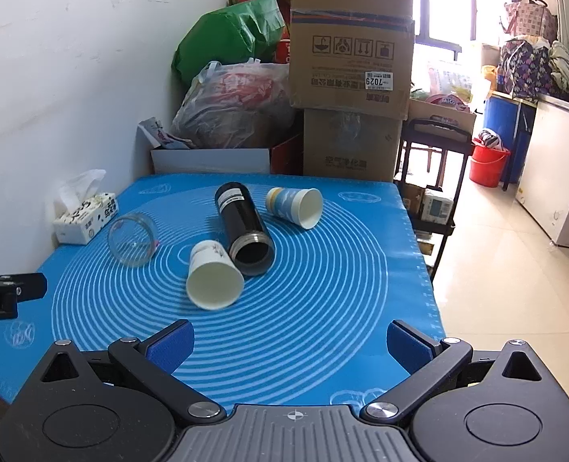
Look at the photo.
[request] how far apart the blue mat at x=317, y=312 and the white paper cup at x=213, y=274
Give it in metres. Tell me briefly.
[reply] 0.133m
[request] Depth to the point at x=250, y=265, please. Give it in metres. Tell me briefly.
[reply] 0.405m, roughly.
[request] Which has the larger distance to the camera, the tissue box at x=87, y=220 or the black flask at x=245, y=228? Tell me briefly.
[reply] The tissue box is further away.
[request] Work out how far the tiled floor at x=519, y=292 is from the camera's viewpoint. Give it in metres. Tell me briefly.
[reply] It's roughly 0.979m from the lens.
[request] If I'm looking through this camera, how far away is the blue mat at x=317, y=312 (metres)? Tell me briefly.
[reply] It's roughly 0.355m from the lens.
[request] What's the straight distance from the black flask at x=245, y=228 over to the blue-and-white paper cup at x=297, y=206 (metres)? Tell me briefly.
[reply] Around 0.115m, point to point.
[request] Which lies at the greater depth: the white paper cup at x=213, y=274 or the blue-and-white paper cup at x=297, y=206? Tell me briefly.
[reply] That would be the blue-and-white paper cup.
